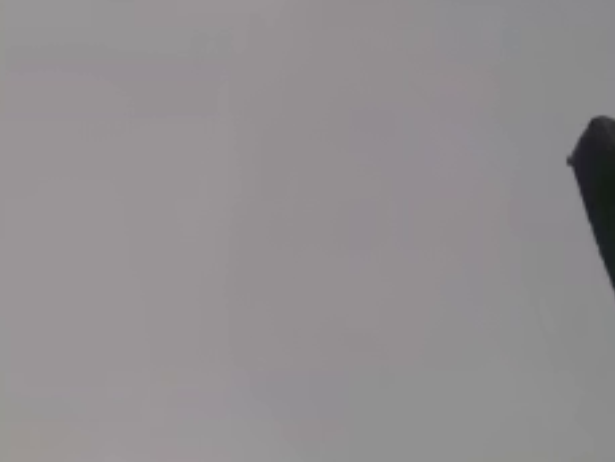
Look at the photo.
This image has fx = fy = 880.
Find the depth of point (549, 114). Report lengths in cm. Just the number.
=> 40.4
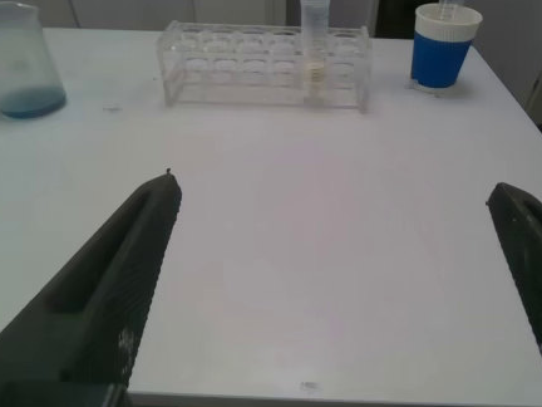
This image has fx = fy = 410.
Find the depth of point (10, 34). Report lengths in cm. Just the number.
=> 42.0
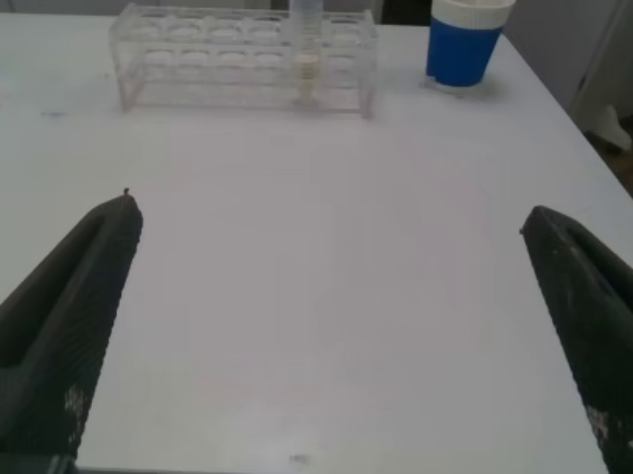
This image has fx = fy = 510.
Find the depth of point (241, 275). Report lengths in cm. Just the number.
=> 32.2
